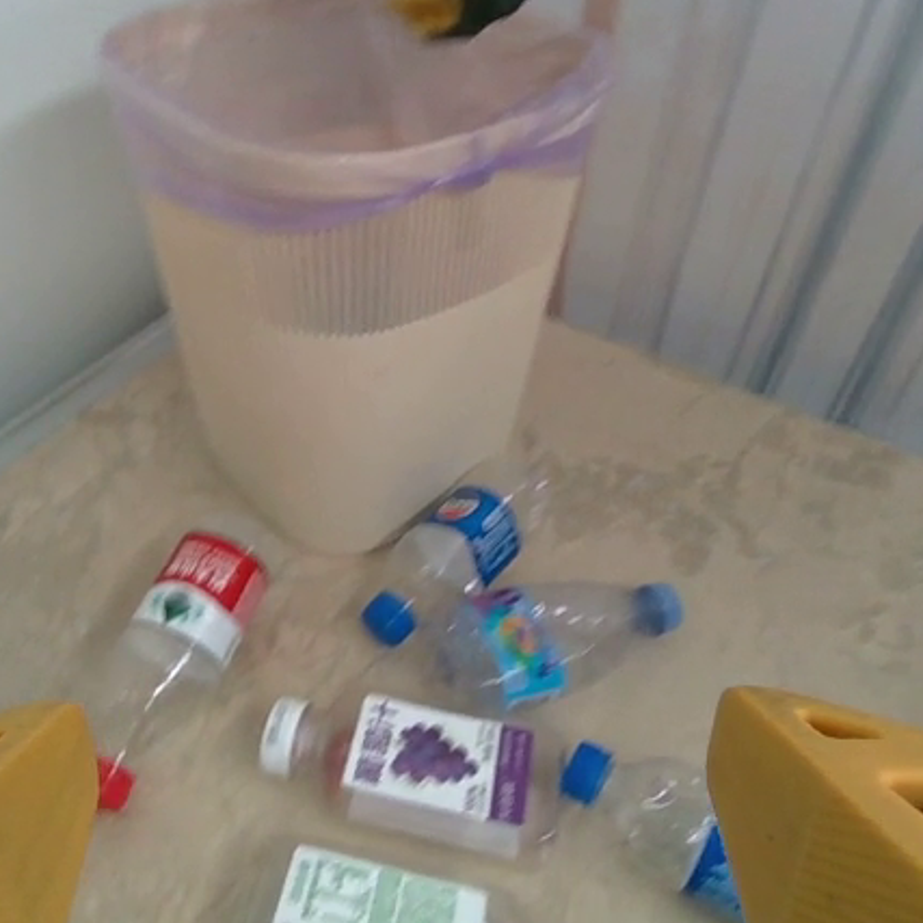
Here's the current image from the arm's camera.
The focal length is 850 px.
1. remaining TCP advance to the bin seen at x=359, y=184?
About 12.4 in.
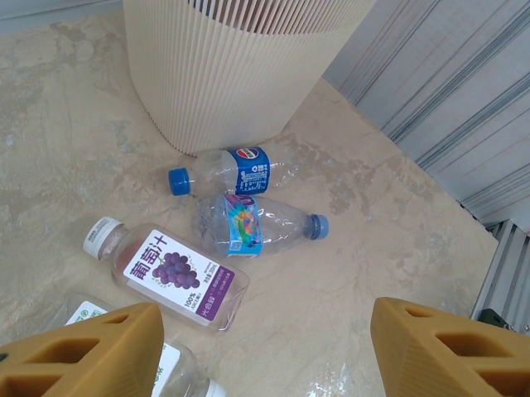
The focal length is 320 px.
2. remaining TCP advance to the blue-labelled bottle seen at x=252, y=169?
About 11.1 in.
